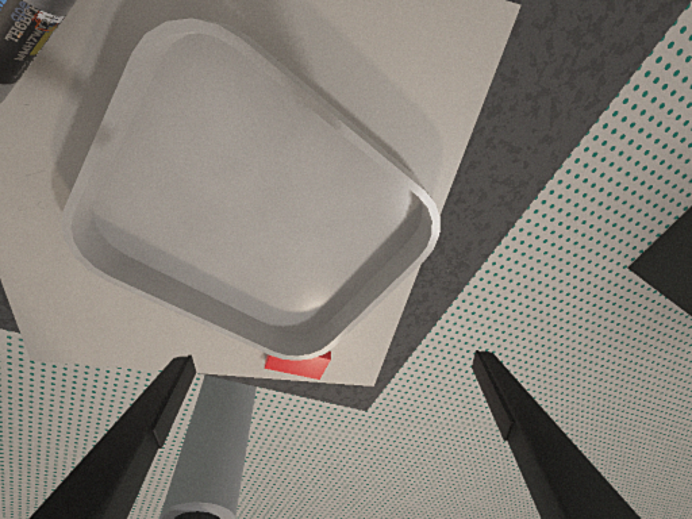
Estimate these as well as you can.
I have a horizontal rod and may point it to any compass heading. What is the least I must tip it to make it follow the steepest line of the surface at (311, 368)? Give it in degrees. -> 0
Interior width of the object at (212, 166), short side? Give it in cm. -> 15.9
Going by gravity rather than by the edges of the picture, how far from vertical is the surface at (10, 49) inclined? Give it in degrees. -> 30
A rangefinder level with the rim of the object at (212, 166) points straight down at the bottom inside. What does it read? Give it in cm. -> 2.5
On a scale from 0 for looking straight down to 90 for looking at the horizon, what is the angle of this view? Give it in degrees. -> 33
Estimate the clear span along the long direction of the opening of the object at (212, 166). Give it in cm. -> 18.4
